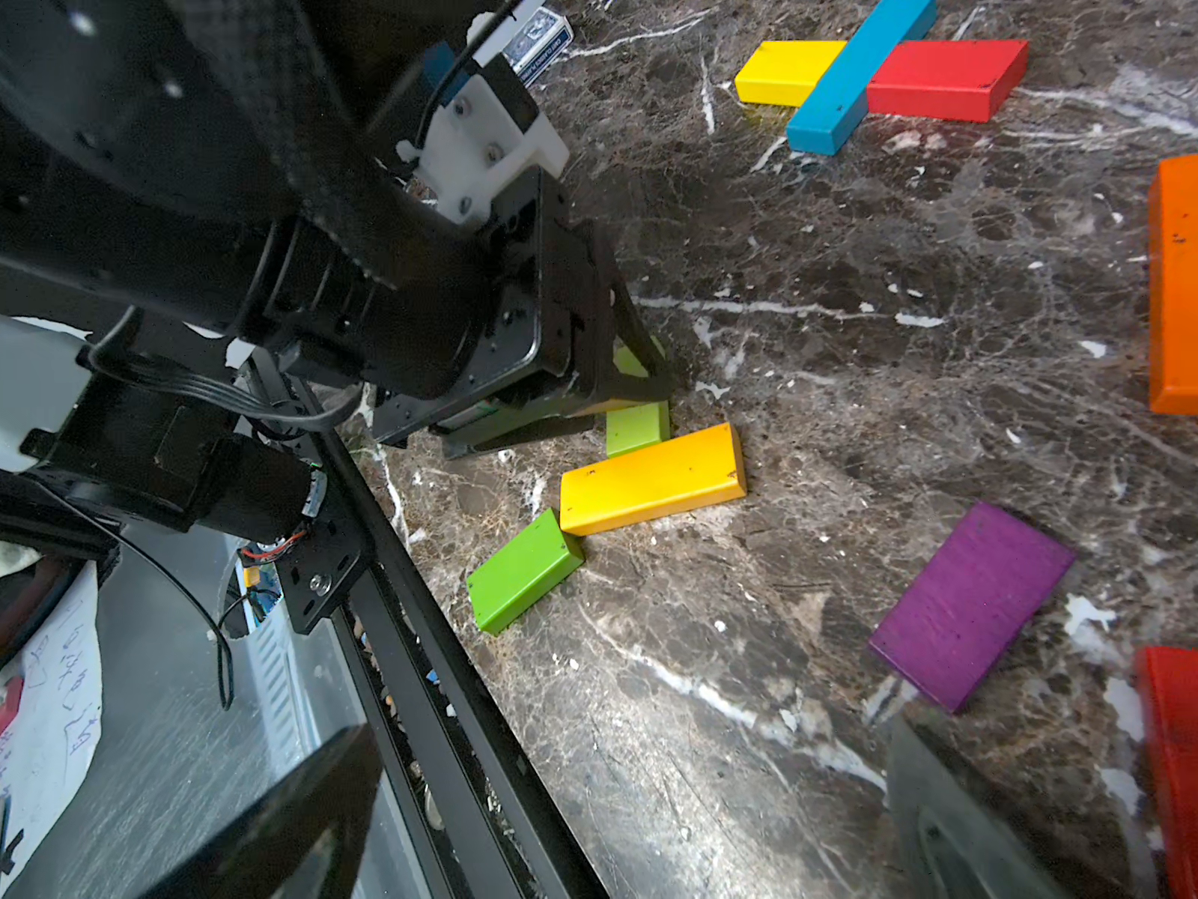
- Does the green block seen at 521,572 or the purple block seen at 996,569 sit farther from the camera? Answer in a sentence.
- Checking the green block seen at 521,572 against the purple block seen at 996,569, the farther from the camera turns out to be the green block.
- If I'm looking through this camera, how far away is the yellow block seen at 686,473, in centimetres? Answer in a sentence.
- The range from the camera to the yellow block seen at 686,473 is 22.5cm.
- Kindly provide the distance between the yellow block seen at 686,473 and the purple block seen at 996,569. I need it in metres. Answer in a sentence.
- The straight-line distance between the yellow block seen at 686,473 and the purple block seen at 996,569 is 0.114m.
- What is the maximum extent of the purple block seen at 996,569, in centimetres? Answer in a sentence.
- The longest visible dimension of the purple block seen at 996,569 is 5.8cm.
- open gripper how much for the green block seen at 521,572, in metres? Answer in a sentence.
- From the image, the width of the green block seen at 521,572 is estimated at 0.031m.
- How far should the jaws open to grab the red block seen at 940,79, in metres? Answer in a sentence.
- For the red block seen at 940,79, the width is 0.035m.
